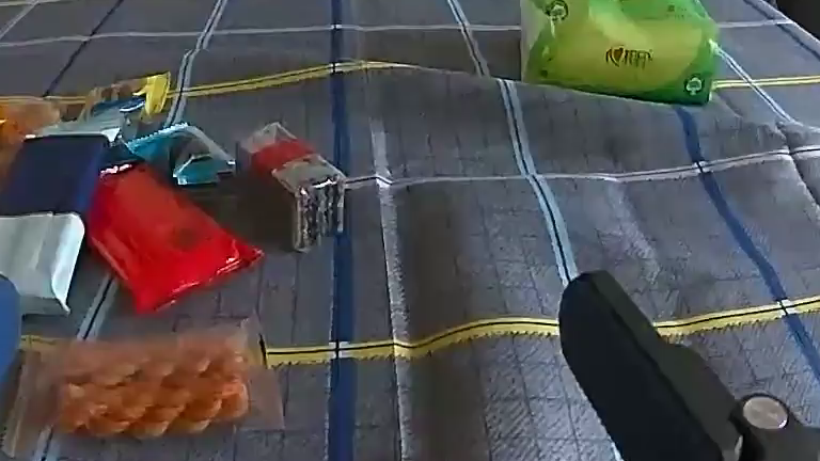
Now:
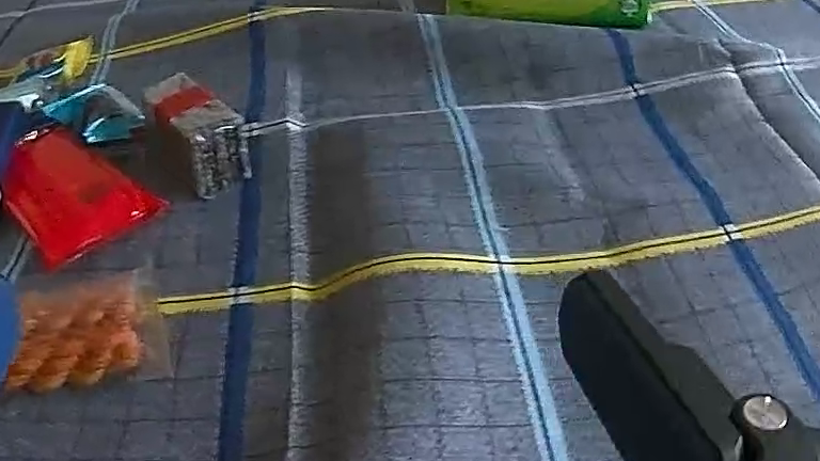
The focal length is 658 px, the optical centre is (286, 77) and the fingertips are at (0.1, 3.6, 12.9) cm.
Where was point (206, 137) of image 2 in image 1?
[309, 192]
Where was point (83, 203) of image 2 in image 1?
[173, 246]
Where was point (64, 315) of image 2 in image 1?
[166, 363]
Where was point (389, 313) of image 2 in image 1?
[491, 374]
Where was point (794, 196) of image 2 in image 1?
out of view
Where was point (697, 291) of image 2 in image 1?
[758, 361]
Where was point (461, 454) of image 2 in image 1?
out of view
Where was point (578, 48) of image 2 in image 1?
[648, 123]
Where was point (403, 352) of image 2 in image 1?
[506, 412]
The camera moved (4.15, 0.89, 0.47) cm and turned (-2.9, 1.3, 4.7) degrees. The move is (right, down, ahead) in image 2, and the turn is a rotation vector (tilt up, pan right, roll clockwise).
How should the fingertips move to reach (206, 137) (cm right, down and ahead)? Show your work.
Same point in image 1: (309, 192)
Lens distortion: small
With the camera's turn undone = (309, 192) rotated by (2.9, -1.3, -4.7) degrees = (302, 156)
Disparity in x = 302 - 206 = 96 px
Pixels from centre = 302 - 286 = 16 px
Depth = (focal length * move right - pixels from centre * move ahead) / disparity = (658 * 4.15 - 16 * 0.47) / 96 = (2730.7 - 7.52) / 96 = 2723.18 / 96 = 28.4 cm
Right of the camera = (x - centre x) * depth / focal length = (206 - 286) * 28.4 / 658 = -3.5 cm
Down from the camera = (y - centre y) * depth / focal length = (137 - 77) * 28.4 / 658 = 2.6 cm
From the fingertips = (right, down, depth) - fingertips = (-3.5, 2.6, 28.4) - (0.1, 3.6, 12.9) = (-3.6, -1.0, 15.5) cm
Would closing now pinch that exact spot? no
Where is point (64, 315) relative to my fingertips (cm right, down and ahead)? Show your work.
Same point in image 1: (166, 363)
Lens distortion: too large to triangulate
Depth: about 21.5 cm
Right of the camera: about -7.9 cm
Down from the camera: about 8.5 cm
From the fingertips = (right, down, depth) - fingertips = (-7.9, 8.5, 21.5) - (0.1, 3.6, 12.9) = (-8.0, 4.9, 8.6) cm
Would closing now pinch that exact spot? no
